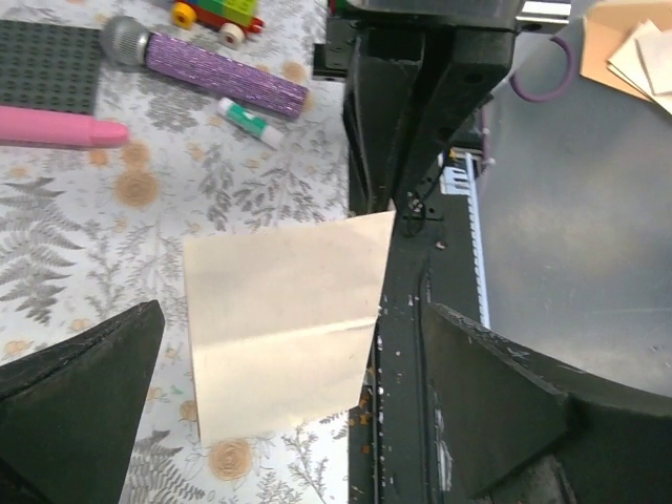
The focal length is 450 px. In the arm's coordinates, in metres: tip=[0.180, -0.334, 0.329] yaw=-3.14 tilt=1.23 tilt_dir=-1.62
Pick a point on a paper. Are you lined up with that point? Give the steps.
Paper: pixel (281, 284)
Where the gripper would land if lowered vertically: (268, 346)
Error right in the image ≈ 0.003 m
Error up in the image ≈ 0.024 m
Image right, in the arm's axes = (cos(yaw), sin(yaw)) = (cos(-3.14), sin(-3.14)) = (-1.000, -0.002)
Image up, in the arm's axes = (-sin(yaw), cos(yaw)) = (0.002, -1.000)
Move = error right × image right + error up × image up = 0.003 × (-1.000, -0.002) + 0.024 × (0.002, -1.000) = (-0.003, -0.024) m
Target = tip + move = (0.180, -0.334) + (-0.003, -0.024) = (0.177, -0.358) m
Length of the move = √((-0.003)² + (-0.024)²) = 0.024 m
Lined up (within 0.02 m)? 0.024 ≥ 0.02, so no
